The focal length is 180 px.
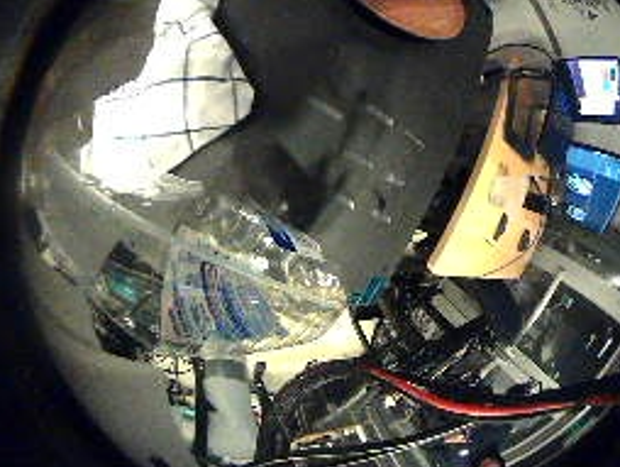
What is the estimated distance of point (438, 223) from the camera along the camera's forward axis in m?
0.697

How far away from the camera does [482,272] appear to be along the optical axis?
1.579 ft

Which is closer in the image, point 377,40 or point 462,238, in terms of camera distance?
point 377,40

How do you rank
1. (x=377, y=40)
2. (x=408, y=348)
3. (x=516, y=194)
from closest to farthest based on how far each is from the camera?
(x=377, y=40), (x=516, y=194), (x=408, y=348)

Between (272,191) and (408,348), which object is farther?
(408,348)

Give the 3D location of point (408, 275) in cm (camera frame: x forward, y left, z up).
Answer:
(120.8, -70.8, -32.7)

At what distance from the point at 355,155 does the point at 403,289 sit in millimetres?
1284

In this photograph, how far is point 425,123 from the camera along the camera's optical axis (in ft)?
0.726

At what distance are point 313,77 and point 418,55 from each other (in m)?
0.183

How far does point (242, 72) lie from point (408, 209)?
322 mm

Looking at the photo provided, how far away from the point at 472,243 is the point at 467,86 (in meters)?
0.414

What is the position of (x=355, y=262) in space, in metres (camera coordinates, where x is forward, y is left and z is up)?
(0.320, -0.079, -0.054)

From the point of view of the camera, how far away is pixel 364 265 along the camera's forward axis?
0.327 metres

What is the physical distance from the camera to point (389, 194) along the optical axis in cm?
27.0

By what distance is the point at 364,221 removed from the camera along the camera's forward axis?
0.286 metres

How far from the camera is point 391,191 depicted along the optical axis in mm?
269

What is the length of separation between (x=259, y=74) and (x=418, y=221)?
350 mm

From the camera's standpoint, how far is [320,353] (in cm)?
169.5

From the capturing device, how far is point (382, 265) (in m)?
0.336

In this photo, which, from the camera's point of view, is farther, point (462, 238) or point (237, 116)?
point (462, 238)

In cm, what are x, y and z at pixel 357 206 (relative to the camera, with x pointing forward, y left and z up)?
(27.2, -7.3, 4.1)

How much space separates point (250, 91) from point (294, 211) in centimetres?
16.2

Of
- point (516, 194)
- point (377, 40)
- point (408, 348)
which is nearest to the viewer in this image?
point (377, 40)
